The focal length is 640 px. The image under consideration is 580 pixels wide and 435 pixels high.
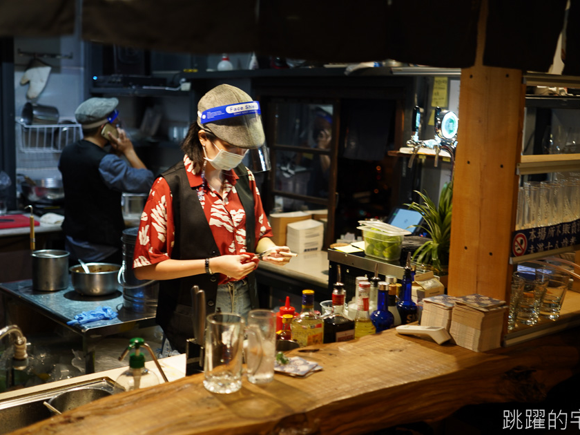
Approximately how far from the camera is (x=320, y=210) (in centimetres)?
495

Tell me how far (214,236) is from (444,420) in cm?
120

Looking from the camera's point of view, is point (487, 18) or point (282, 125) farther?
point (282, 125)

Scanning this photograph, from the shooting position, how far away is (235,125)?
2.60 meters

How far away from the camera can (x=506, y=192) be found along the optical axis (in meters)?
2.24

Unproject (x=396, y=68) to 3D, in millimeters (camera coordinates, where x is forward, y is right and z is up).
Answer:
(3835, 640, 897)

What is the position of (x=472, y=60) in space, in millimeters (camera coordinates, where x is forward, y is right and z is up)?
(1926, 550, 473)

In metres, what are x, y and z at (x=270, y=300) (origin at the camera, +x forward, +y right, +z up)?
(4.68, -0.14, -0.61)

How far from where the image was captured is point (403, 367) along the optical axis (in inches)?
80.1

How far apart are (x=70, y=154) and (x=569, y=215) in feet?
10.7

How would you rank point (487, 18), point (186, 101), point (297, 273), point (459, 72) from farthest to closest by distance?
point (186, 101)
point (297, 273)
point (459, 72)
point (487, 18)

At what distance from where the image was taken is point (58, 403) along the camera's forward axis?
2012 millimetres

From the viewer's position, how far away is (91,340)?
312cm

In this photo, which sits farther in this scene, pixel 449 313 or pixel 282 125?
pixel 282 125

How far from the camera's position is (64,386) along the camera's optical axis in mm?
2108

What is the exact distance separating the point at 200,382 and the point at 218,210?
3.16 feet

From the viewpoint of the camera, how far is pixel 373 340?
2.26 meters

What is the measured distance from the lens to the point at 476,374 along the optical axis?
6.90 ft

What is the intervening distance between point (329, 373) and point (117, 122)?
3.29 m

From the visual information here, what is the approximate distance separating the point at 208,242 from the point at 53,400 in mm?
869

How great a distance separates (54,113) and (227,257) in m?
4.05

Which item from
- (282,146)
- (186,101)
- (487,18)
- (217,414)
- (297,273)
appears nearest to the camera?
(217,414)

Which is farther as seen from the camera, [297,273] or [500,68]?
[297,273]
